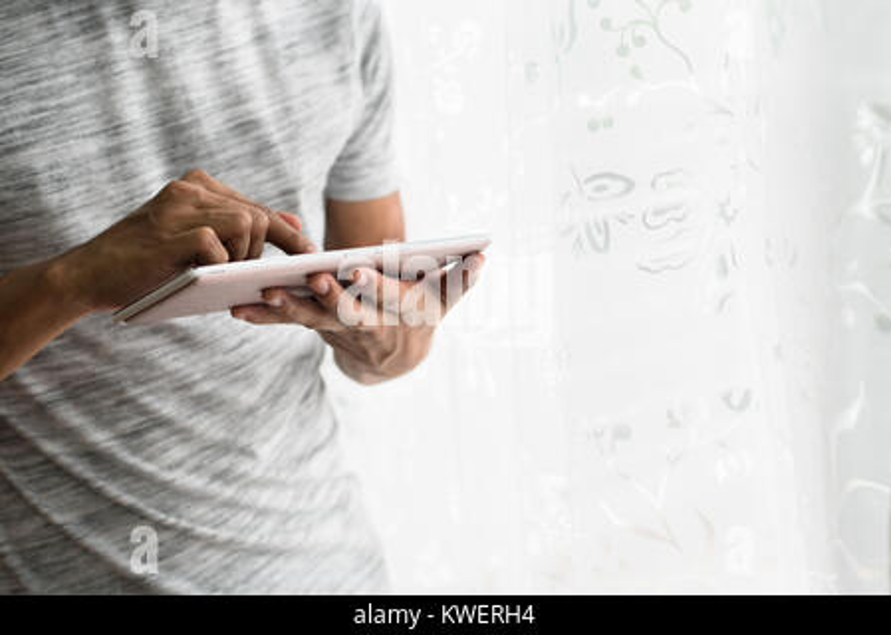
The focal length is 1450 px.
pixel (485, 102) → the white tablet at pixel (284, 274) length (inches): 18.5
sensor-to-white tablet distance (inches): 35.7
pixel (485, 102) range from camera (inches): 52.1
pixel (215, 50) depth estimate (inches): 43.6
